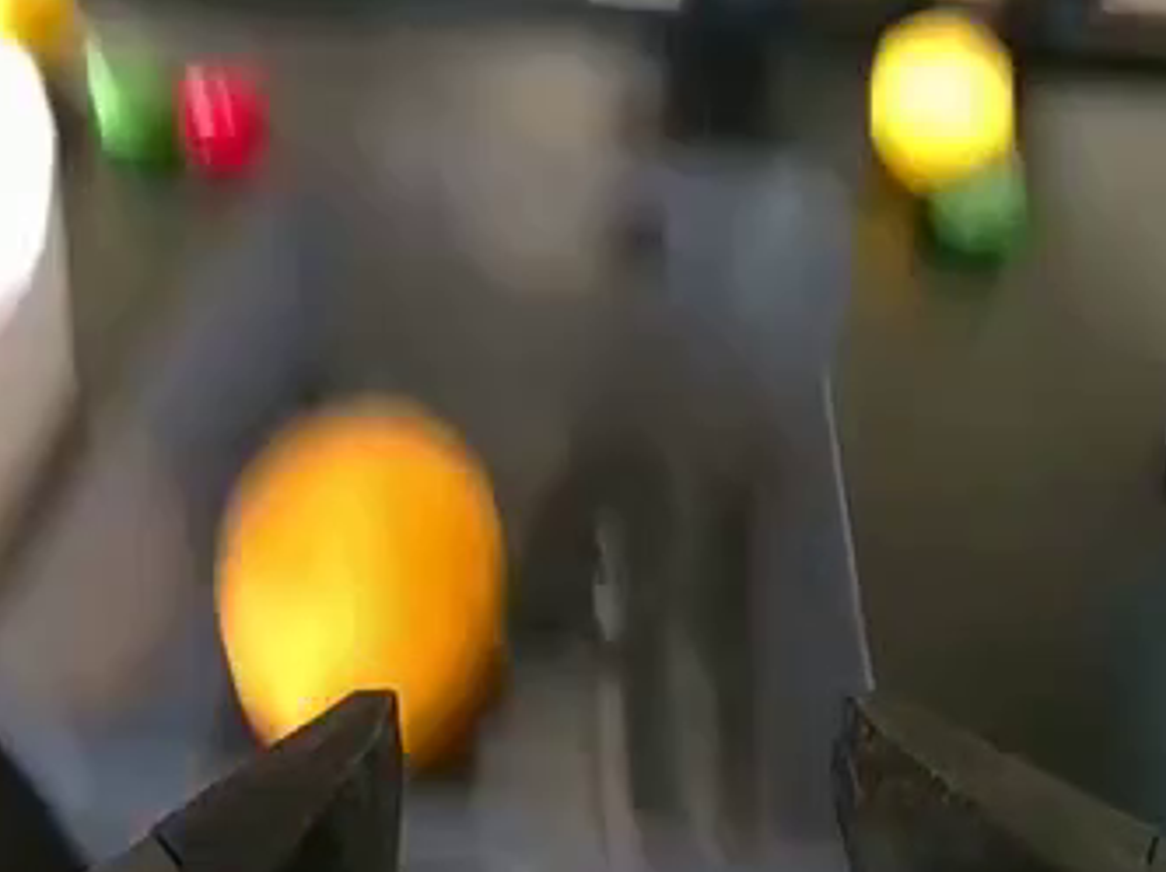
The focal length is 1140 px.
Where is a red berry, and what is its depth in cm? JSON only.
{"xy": [222, 103], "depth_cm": 42.9}
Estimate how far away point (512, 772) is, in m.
0.242
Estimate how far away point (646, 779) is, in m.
0.244
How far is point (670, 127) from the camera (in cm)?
48.4
